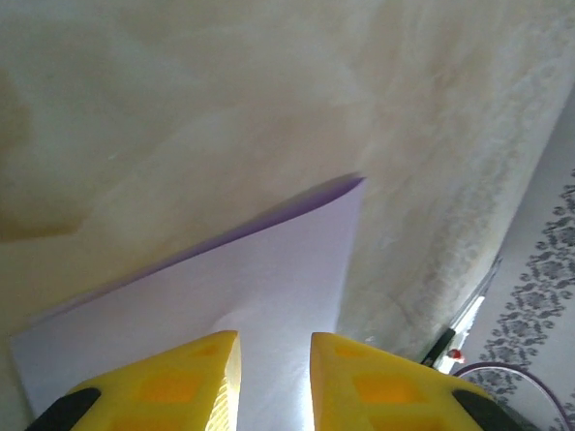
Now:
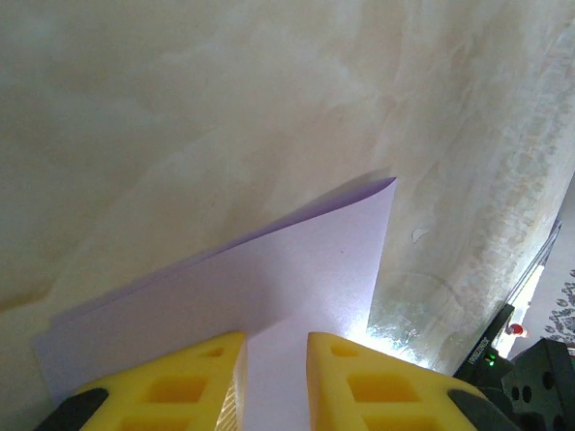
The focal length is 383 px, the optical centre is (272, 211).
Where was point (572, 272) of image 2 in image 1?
[507, 305]
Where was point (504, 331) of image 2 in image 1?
[446, 354]
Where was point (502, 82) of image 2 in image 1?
[469, 115]
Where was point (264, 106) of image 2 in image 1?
[281, 92]
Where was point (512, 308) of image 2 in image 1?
[454, 333]
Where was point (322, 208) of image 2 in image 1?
[313, 200]
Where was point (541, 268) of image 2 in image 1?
[481, 299]
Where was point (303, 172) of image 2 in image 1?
[302, 162]
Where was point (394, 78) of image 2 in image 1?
[386, 91]
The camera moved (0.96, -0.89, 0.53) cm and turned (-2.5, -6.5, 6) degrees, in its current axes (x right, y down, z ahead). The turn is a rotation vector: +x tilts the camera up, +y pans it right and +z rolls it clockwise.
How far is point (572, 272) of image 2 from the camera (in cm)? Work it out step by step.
In image 1: (507, 305)
Lens distortion: small
Without the rotation = (507, 305) rotated by (2.5, 6.5, -6) degrees = (578, 265)
Shift in y = 265 − 272 = -7 px, too small to triangulate
Depth by eye ≈ 57.9 cm
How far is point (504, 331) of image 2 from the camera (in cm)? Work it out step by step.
In image 1: (446, 354)
Lens distortion: small
Without the rotation = (446, 354) rotated by (2.5, 6.5, -6) degrees = (513, 322)
Shift in x = 513 − 504 = 9 px, too small to triangulate
Depth by eye ≈ 44.6 cm
